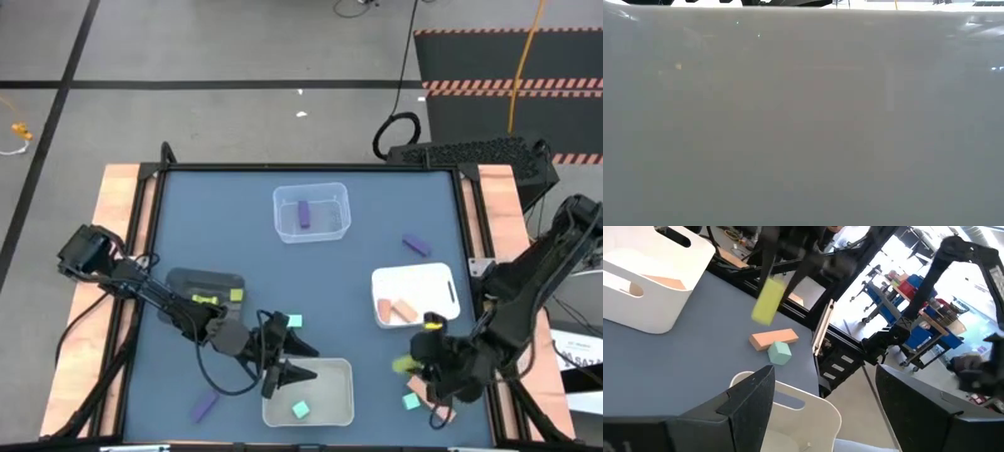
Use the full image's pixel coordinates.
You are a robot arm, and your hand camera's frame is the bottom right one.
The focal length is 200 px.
**Determine the left-right offset of the orange block near (773,338) from the fingertips. Report lengths in cm.**
7.3 to the left

**Still short of the orange block near (773,338) after the jaws advance 20 centimeters straight ahead? Write 1 for yes and 0 for no.**
1

